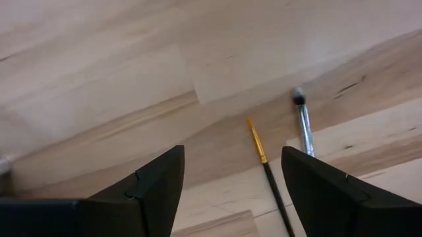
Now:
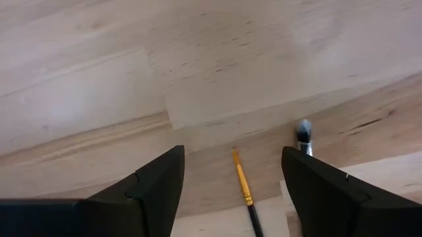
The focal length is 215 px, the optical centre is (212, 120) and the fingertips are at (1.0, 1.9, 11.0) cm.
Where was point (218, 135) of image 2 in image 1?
[235, 106]
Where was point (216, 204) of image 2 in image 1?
[237, 166]
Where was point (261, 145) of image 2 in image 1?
[269, 110]
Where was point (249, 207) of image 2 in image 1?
[265, 165]
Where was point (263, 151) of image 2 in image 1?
[271, 115]
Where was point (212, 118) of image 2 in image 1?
[229, 93]
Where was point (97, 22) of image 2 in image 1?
[142, 30]
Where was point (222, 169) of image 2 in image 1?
[239, 134]
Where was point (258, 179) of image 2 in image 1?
[270, 140]
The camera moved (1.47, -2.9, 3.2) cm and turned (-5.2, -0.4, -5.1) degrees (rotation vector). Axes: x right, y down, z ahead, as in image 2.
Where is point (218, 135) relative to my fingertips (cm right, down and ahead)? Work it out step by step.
Match in image 1: (235, 106)
Lens distortion: small
With the camera's turn undone = (235, 106) rotated by (5.2, 0.4, 5.1) degrees = (239, 88)
Disparity in y = 88 - 135 = -47 px
Pixels from centre = 88 - 120 = -32 px
Depth = (focal length * move down - pixels from centre * move ahead) / disparity = (215 * (-2.9) - (-32) * 3.2) / (-47) = (-623.5 - (-102.4)) / (-47) = -521.1 / (-47) = 11.1 cm
Right of the camera = (x - centre x) * depth / focal length = (218 - 212) * 11.1 / 215 = 0.3 cm
Down from the camera = (y - centre y) * depth / focal length = (135 - 120) * 11.1 / 215 = 0.8 cm
From the fingertips = (right, down, depth) - fingertips = (0.3, 0.8, 11.1) - (1.0, 1.9, 11.0) = (-0.7, -1.1, 0.1) cm
Between the fingers? maybe
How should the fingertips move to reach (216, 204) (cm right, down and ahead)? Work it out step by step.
Match in image 1: (237, 166)
Lens distortion: small
With the camera's turn undone = (237, 166) rotated by (5.2, 0.4, 5.1) degrees = (235, 148)
Disparity in y = 148 - 204 = -56 px
Pixels from centre = 148 - 120 = 28 px
Depth = (focal length * move down - pixels from centre * move ahead) / disparity = (215 * (-2.9) - 28 * 3.2) / (-56) = (-623.5 - 89.6) / (-56) = -713.1 / (-56) = 12.7 cm
Right of the camera = (x - centre x) * depth / focal length = (216 - 212) * 12.7 / 215 = 0.2 cm
Down from the camera = (y - centre y) * depth / focal length = (204 - 120) * 12.7 / 215 = 5.0 cm
From the fingertips = (right, down, depth) - fingertips = (0.2, 5.0, 12.7) - (1.0, 1.9, 11.0) = (-0.8, 3.1, 1.7) cm
Between the fingers? no
